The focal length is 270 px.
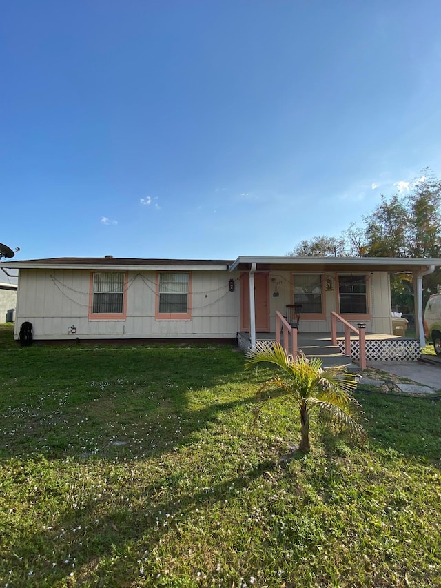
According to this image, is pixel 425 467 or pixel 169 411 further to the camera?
pixel 169 411

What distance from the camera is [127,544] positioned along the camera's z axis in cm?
162

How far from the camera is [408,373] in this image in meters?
5.79

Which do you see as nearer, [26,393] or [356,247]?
[26,393]

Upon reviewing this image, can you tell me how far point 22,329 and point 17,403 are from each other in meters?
5.62

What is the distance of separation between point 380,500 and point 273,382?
44.4 inches

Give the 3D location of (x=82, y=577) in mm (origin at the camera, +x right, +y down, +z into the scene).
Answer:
(-728, 1492, 1415)

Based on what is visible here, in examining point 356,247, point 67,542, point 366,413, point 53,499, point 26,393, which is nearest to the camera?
point 67,542

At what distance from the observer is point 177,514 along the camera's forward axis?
185 cm

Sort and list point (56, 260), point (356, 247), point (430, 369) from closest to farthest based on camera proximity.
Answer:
point (430, 369), point (56, 260), point (356, 247)

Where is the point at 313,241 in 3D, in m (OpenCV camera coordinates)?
(10.05, -5.68, 29.14)

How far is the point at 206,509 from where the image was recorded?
1897 millimetres

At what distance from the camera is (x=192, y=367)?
6.03 meters

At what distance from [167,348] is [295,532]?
22.3ft

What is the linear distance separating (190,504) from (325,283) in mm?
8327

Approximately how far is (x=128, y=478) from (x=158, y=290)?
278 inches

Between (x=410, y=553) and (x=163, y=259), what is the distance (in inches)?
425

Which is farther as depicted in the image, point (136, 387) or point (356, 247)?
point (356, 247)

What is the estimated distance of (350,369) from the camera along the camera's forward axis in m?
5.97

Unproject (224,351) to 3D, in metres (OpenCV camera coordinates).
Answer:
(0.13, 1.66, 7.70)

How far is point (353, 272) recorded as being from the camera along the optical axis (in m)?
9.09

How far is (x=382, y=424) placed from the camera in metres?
3.29

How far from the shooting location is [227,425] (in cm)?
320
